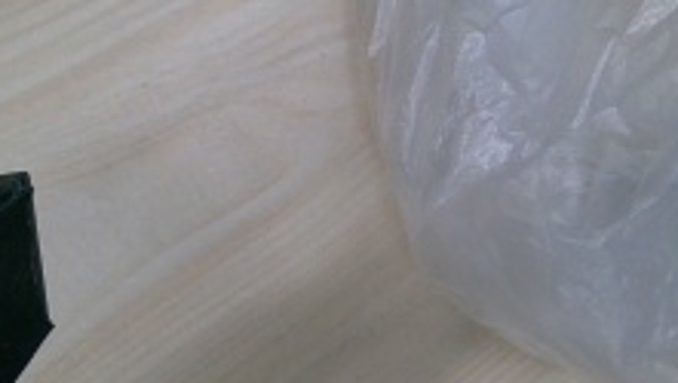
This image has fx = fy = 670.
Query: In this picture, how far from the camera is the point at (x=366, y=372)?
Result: 0.170 m
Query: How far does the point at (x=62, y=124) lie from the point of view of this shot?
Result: 0.180 m
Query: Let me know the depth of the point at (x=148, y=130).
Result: 0.183 m
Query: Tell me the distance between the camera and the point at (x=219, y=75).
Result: 0.191 m
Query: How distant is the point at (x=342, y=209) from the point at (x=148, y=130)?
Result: 0.058 m
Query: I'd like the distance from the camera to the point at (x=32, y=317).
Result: 0.088 m
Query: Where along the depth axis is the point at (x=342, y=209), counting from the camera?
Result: 0.183 m
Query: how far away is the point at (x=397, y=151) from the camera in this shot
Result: 0.186 m
